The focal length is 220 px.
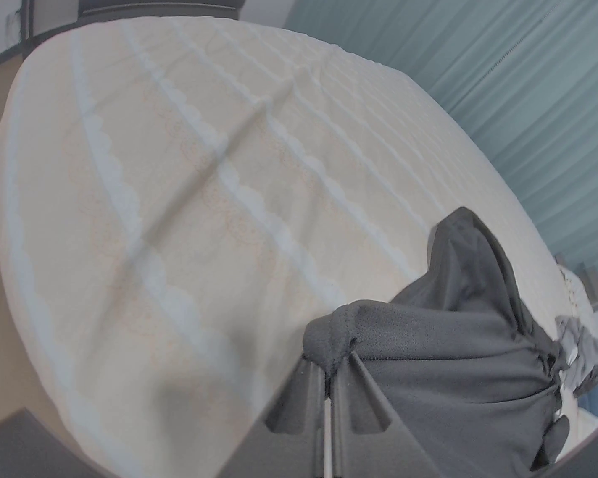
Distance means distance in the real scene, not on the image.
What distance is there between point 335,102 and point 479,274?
29.8 cm

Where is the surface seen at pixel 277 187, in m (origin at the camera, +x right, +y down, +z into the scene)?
(-0.017, -0.039, 0.163)

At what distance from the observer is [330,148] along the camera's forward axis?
21.7 cm

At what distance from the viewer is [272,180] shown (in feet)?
0.539

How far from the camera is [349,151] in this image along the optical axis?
228 mm

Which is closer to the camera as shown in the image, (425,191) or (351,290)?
(351,290)

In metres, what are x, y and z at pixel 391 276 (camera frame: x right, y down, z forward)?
(0.074, 0.031, 0.166)

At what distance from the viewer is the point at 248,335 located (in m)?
0.109

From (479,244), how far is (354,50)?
1.758 m

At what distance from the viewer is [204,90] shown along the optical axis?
18.4 cm

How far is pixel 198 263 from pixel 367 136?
0.847ft

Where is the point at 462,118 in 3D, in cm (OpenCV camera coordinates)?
(100.1, -76.7, 101.7)

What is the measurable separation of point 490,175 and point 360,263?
85.3 centimetres

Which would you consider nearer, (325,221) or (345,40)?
(325,221)

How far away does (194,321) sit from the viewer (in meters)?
0.102

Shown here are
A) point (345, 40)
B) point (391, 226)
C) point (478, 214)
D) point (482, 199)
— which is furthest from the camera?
point (345, 40)

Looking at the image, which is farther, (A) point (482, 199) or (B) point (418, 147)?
(A) point (482, 199)

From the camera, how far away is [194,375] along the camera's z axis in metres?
0.090

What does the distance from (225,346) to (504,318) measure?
29.4 centimetres

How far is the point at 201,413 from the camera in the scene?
8.2 centimetres

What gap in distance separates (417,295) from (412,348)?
4.8 centimetres

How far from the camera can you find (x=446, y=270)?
17.6 centimetres

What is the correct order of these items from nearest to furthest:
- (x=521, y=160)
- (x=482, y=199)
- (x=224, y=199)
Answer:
(x=224, y=199)
(x=482, y=199)
(x=521, y=160)
